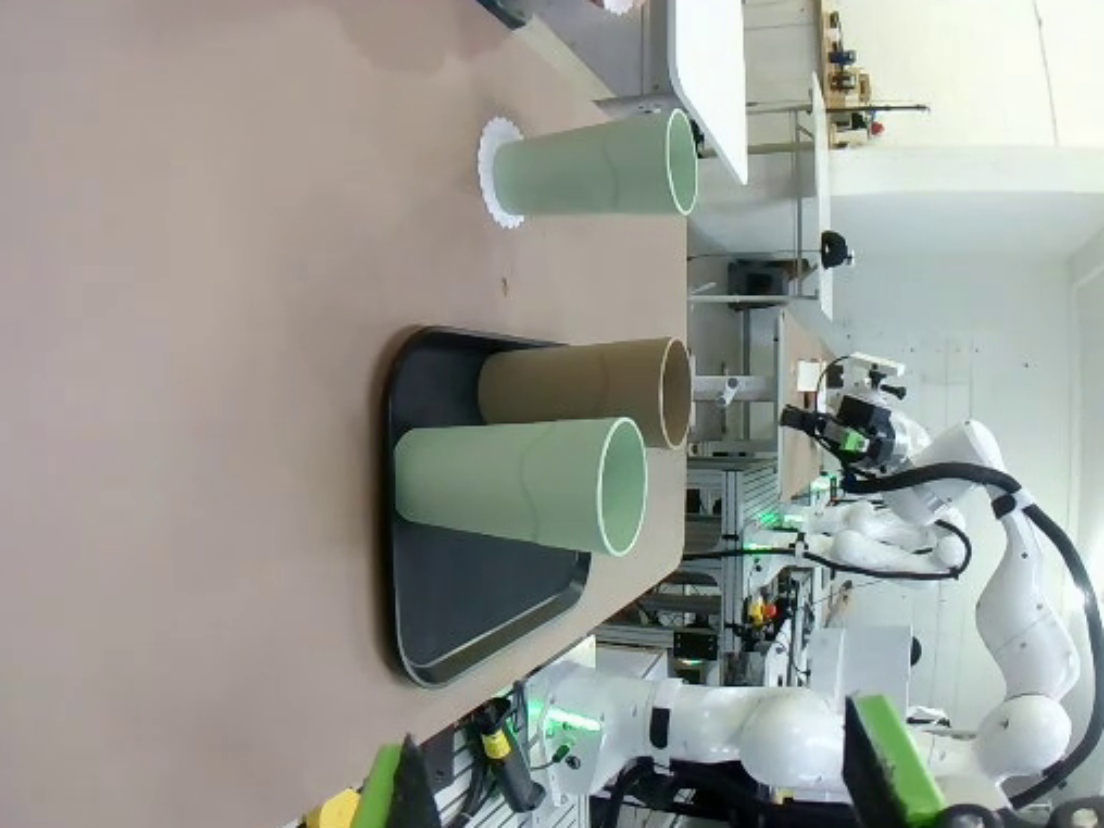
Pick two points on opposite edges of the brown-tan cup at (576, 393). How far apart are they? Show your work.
Real size ≈ 16.4 cm
Endpoints: (479, 393), (690, 393)
Size in pixels = 690 - 479 = 211 px
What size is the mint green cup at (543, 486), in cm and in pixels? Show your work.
Real size ≈ 16.2 cm
Endpoints: (396, 486), (646, 486)
Size in pixels = 646 - 396 = 250 px
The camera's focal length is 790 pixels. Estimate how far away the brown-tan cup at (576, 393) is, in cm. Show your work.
Depth = focal length × real size / size in pixels = 790 × 16.4 / 211 = 61.4 cm
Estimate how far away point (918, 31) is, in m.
3.755
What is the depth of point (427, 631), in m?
0.554
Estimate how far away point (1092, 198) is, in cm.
369.1
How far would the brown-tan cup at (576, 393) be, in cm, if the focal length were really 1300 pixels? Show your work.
Depth = focal length × real size / size in pixels = 1300 × 16.4 / 211 = 101.0 cm
